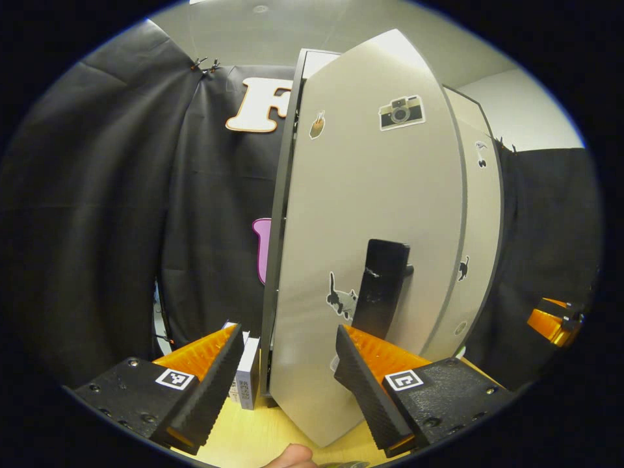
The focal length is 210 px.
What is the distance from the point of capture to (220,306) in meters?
0.70

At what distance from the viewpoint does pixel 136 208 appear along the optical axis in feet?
1.38

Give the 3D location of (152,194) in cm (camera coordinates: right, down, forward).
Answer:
(-47.7, -14.2, 48.1)

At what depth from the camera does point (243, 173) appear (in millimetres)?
653

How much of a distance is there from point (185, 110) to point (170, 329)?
972 mm

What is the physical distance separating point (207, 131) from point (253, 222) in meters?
0.43

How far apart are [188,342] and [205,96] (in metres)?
1.16

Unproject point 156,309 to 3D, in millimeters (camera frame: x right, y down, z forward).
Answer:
(-581, 327, 572)

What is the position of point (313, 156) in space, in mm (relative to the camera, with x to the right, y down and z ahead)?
(4, -120, 265)

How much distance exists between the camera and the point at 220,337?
109 millimetres

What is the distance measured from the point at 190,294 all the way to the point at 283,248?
567 millimetres

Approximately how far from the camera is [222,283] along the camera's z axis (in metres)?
0.69

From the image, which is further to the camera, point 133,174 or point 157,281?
point 157,281

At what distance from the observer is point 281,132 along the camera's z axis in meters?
0.64

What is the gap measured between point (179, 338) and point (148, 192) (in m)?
0.65

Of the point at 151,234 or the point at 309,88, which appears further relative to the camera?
the point at 151,234

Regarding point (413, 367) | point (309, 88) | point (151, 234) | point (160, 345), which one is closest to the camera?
point (413, 367)

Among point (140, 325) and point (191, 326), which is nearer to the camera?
point (140, 325)

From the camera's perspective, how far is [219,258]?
678mm

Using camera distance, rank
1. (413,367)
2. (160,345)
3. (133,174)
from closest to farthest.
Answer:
1. (413,367)
2. (133,174)
3. (160,345)

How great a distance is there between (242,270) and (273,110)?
67.0cm

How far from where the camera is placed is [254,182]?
0.66 m

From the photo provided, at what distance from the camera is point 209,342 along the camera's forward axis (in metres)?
0.10
